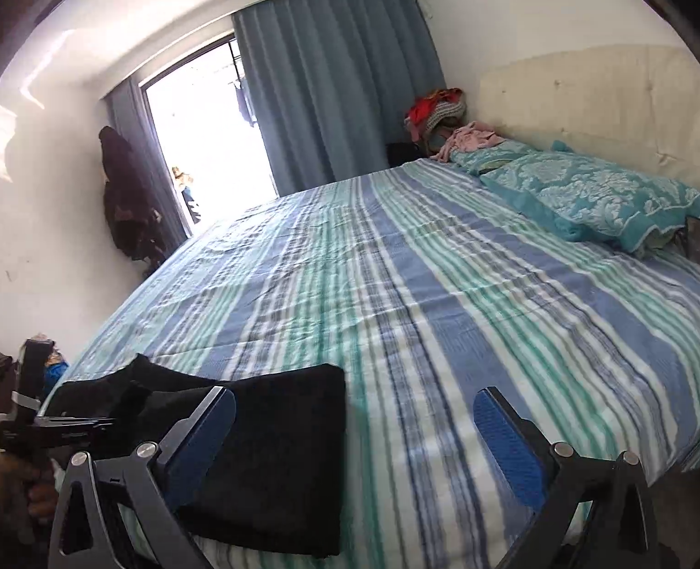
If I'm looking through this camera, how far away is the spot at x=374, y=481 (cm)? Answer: 18.0
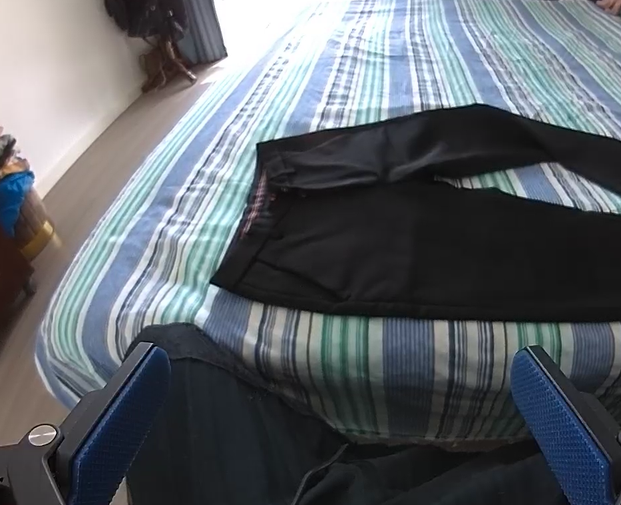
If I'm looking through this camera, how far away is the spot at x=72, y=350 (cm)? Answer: 52.6
